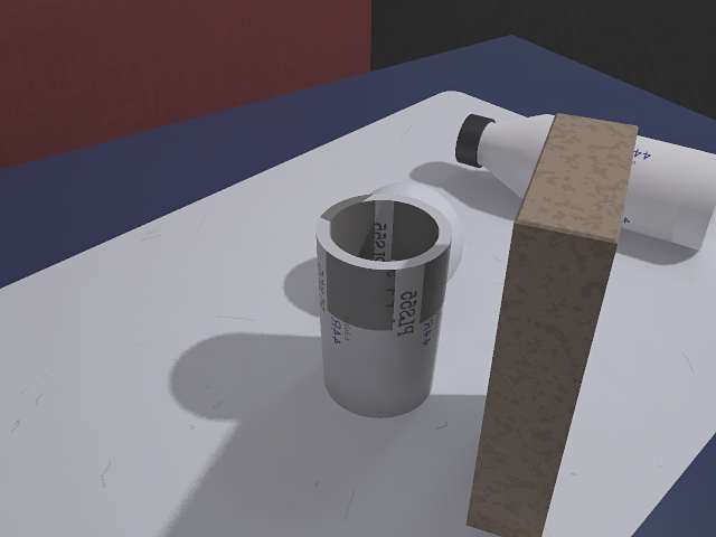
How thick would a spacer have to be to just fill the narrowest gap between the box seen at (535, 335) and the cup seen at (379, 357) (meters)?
0.028
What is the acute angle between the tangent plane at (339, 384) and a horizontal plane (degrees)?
88
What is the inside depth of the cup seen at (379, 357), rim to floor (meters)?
0.075
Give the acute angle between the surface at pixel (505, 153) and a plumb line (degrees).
19
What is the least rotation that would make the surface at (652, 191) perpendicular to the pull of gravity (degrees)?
66
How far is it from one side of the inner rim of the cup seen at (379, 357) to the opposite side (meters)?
0.042
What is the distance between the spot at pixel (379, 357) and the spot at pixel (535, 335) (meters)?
0.090
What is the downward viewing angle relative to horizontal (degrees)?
37
